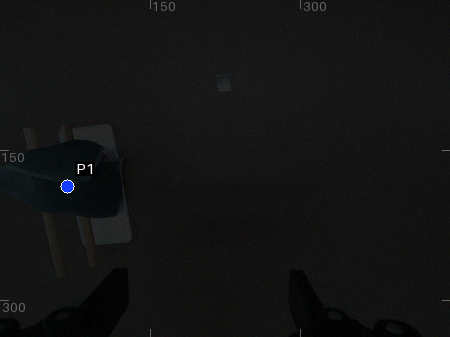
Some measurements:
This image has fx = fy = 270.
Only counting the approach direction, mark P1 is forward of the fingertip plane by 10.3 inches.
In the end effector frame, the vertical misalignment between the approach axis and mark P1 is 0.6 inches up.
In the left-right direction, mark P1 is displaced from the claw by 9.5 inches left.
